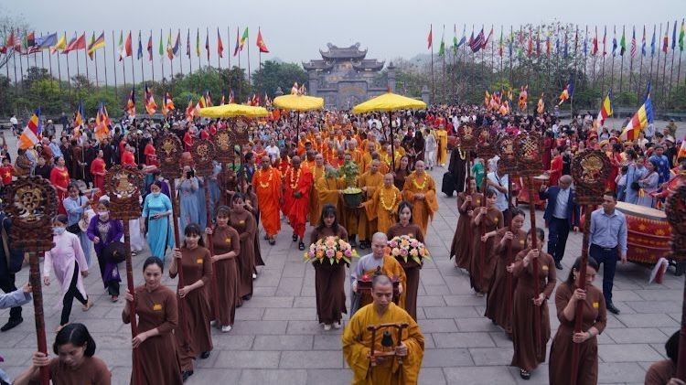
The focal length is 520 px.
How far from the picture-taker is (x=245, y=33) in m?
35.2

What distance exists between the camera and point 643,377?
5.45m

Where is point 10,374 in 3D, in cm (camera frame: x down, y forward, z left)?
(201, 577, 366)

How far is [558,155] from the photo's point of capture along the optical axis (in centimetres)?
1285

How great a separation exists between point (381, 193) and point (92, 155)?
11265 millimetres

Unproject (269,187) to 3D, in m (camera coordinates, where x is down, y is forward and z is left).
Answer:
(-0.09, 10.53, 1.48)

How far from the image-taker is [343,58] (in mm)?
68062

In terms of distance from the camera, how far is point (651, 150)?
12.1 metres

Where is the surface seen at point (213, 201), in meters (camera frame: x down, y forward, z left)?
(0.20, 11.20, 2.77)

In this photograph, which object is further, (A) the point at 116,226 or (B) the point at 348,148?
(B) the point at 348,148

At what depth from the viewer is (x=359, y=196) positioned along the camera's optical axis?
32.2 ft

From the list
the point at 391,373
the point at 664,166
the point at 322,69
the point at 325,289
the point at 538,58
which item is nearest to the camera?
the point at 391,373

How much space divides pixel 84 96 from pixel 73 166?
30.4 m

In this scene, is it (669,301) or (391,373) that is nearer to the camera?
(391,373)

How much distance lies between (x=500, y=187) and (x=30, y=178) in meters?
7.46

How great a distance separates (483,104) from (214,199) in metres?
41.8

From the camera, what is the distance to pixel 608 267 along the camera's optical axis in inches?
284

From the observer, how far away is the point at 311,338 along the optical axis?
6.52 meters

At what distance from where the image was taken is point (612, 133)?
1748 centimetres

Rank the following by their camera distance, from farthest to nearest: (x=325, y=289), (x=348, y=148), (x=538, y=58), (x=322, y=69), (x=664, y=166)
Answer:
1. (x=322, y=69)
2. (x=538, y=58)
3. (x=348, y=148)
4. (x=664, y=166)
5. (x=325, y=289)

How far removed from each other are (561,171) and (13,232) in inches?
469

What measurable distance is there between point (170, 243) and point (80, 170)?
29.4 feet

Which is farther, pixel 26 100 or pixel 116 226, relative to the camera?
pixel 26 100
